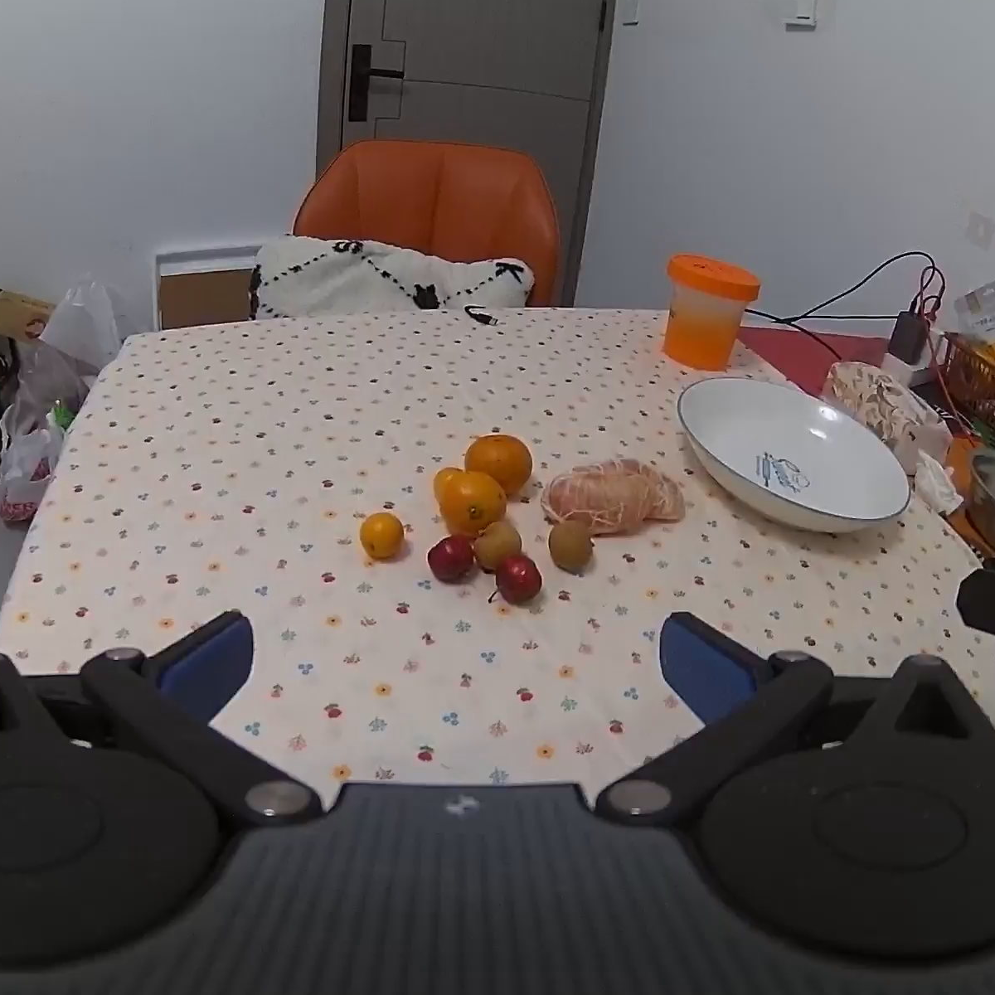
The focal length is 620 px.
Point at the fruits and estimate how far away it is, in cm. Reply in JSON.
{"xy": [478, 511], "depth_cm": 35.0}
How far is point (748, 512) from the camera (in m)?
0.41
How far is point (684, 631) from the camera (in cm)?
12.9
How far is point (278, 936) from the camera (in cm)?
3.9
